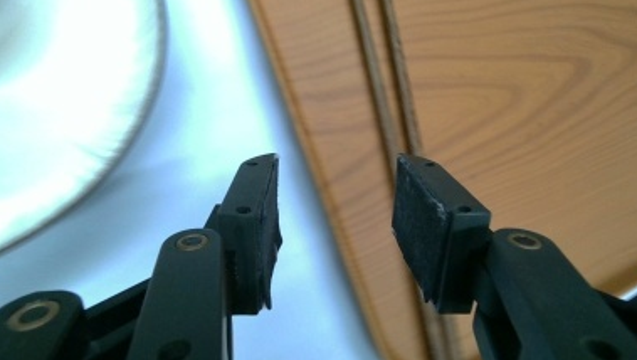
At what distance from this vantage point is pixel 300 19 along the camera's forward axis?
0.596 feet

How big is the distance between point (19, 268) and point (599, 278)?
0.924ft

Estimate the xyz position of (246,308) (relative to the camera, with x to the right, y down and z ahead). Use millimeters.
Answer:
(-17, 29, 83)

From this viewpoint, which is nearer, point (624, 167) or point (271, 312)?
point (271, 312)

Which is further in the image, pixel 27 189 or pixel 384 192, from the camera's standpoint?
pixel 384 192

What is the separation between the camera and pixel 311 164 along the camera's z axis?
164 mm

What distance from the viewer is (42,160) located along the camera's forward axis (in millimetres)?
136

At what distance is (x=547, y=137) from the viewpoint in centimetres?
21.3

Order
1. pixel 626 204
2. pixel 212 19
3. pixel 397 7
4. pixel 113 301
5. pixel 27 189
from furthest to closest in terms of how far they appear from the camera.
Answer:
pixel 626 204 → pixel 397 7 → pixel 212 19 → pixel 27 189 → pixel 113 301

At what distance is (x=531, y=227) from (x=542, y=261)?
151 millimetres

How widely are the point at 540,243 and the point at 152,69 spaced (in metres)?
0.132

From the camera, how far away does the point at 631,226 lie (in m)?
0.221

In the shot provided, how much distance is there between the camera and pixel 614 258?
0.212 m

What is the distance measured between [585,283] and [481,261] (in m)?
0.020

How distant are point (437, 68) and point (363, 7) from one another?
51 mm

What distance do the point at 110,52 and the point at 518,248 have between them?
0.522 ft

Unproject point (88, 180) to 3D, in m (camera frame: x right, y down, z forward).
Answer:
(-0.078, 0.000, 0.121)

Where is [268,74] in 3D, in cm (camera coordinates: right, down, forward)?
(-2.4, -5.0, 17.5)

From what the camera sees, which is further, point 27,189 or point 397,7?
point 397,7

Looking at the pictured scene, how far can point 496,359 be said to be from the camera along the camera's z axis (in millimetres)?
69

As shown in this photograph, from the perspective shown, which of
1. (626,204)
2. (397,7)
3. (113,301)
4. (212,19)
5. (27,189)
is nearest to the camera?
(113,301)

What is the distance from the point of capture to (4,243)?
11.3 cm

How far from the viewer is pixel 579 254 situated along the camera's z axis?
206 mm
